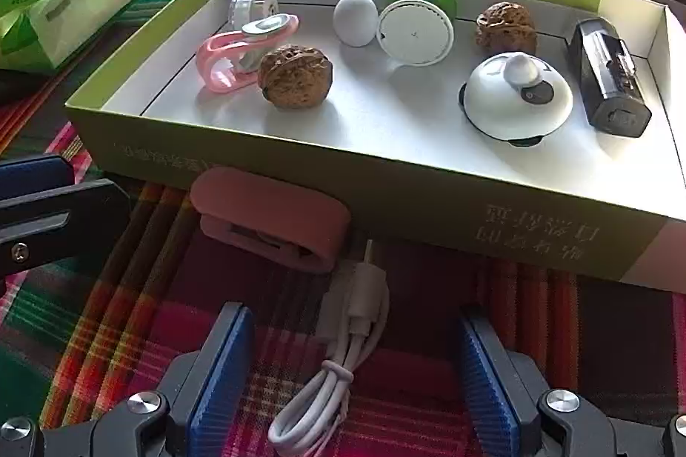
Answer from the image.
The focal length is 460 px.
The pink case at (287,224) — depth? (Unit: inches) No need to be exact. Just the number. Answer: 5
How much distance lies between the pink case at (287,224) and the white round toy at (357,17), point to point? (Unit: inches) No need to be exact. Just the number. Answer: 5
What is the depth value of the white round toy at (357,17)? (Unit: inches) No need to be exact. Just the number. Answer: 8
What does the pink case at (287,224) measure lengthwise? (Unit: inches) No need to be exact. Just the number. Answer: 2
